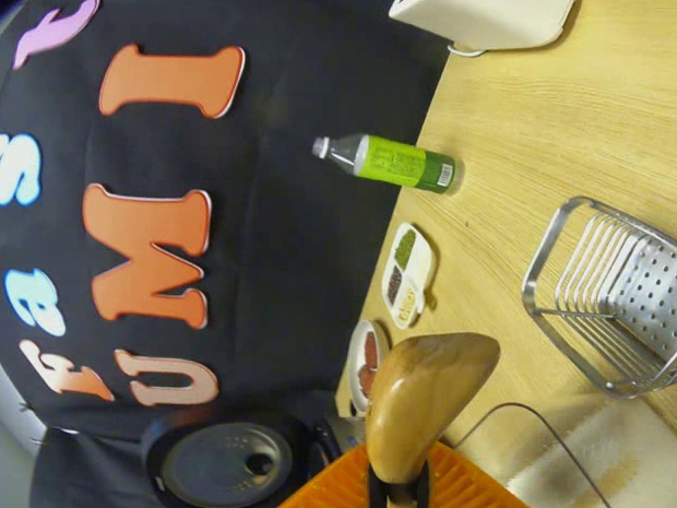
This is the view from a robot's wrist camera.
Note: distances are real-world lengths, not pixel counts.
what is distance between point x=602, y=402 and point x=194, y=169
About 0.737 meters, straight-line.
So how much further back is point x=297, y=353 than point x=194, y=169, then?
Approximately 0.259 meters.
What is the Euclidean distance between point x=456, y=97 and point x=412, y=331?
Best guess: 0.454 meters.
